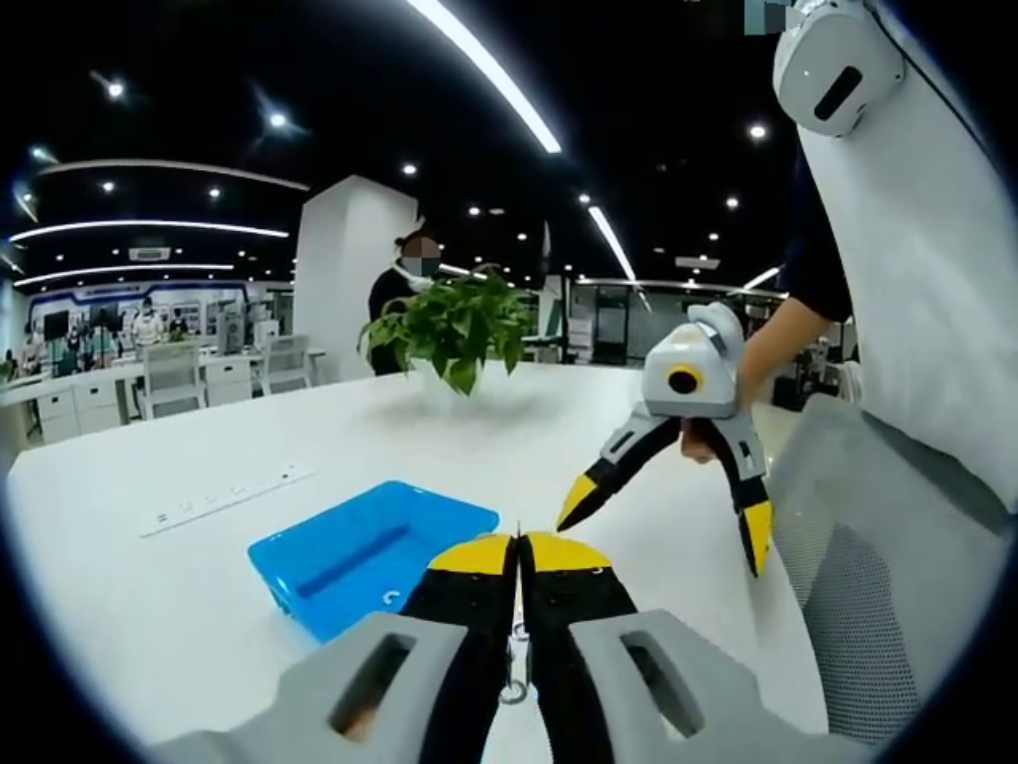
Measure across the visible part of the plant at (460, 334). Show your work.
Real span ≈ 31.1 cm
Endpoints: (398, 360), (525, 308)
Apparent span = sqrt((525 - 398)^2 + (360 - 308)^2) = 137 px
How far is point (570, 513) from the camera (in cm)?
24.4
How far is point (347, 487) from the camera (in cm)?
36.6
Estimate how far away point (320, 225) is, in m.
2.87
